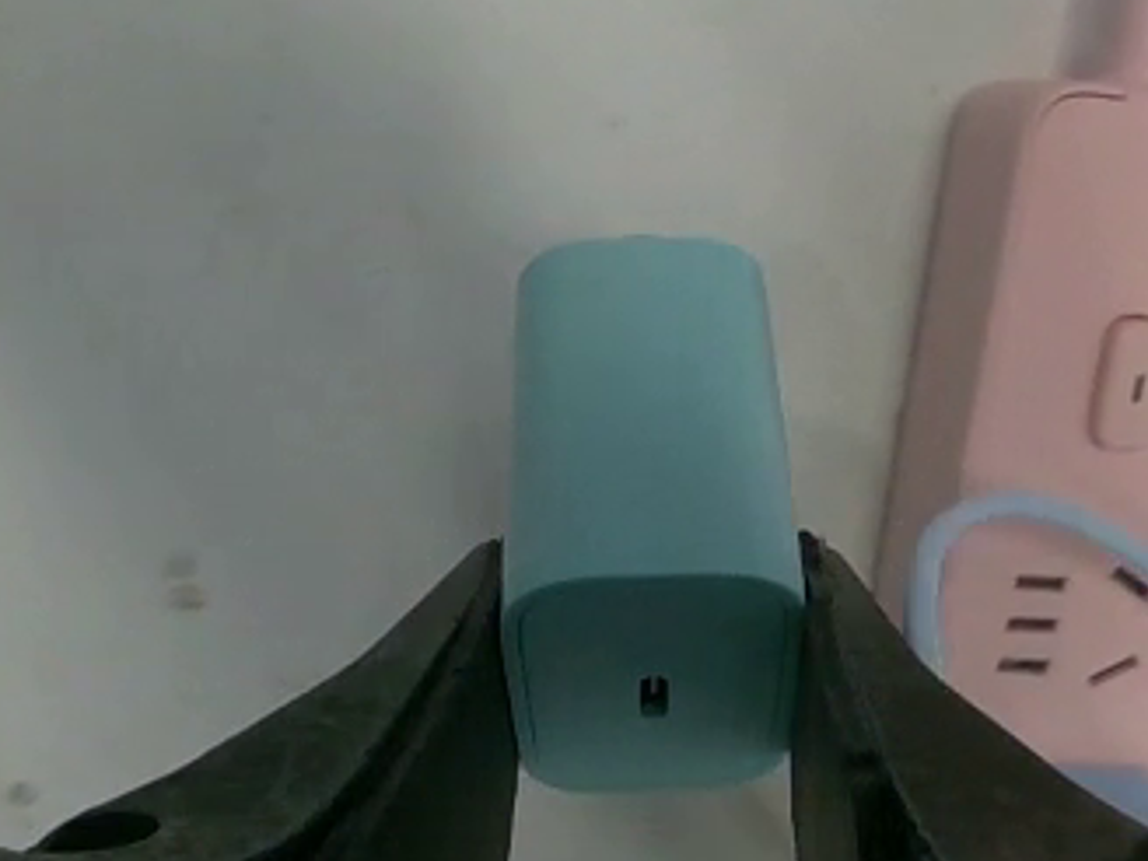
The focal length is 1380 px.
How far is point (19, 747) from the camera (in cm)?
19.7
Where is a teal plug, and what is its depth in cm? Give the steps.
Position in the image: (652, 568)
Edge pixels: (512, 514), (792, 514)
Apparent size = 792 - 512 = 280 px
Actual size ≈ 2.5 cm
Distance = focal length × actual size / apparent size = 1380 × 2.5 / 280 = 12.3 cm
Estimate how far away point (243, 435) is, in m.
0.191
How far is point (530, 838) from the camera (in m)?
0.074
